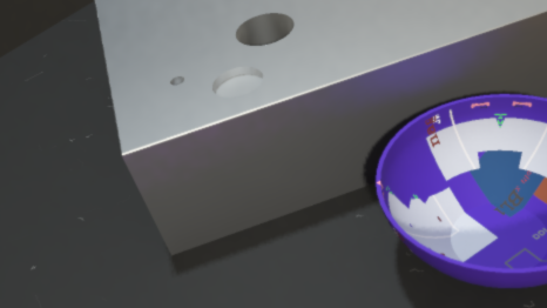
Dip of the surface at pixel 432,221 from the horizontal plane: 44°
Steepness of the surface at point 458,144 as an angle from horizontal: 56°
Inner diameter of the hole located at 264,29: 2.8 centimeters
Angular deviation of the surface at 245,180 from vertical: 0°
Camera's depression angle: 40°
